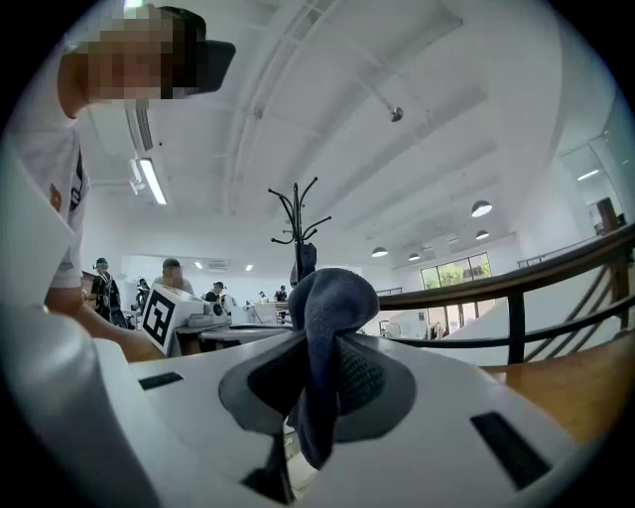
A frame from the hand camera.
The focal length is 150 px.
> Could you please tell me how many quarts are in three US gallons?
There are 12 quarts in three US gallons.
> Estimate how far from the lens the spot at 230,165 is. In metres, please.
2.94
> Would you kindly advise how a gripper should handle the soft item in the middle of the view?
Grip it gently but firmly by a thick fold, and keep its loose end from snagging on anything.
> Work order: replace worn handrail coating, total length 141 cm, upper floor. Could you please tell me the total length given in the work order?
141 cm
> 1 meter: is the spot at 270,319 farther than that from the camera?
yes
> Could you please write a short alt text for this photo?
A fisheye view from a gripper in a bright white room, with a person standing at the left.
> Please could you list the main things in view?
Cloth, gripper, coat stand, railing, people, ceiling lights, windows
